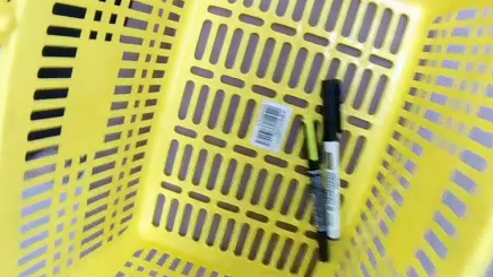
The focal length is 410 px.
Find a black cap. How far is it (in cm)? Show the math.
Location: (331, 85)
Edge pixels: (331, 79), (331, 140)
Span in the image = 140 - 79 = 61 px
Real span ≈ 4.9 cm
Depth = focal length × real span / span in the image = 410 × 4.9 / 61 = 32.9 cm
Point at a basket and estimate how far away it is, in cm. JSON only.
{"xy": [130, 198], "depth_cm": 34.9}
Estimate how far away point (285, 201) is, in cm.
35.6
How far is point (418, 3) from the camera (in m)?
0.29
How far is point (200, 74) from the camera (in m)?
0.34
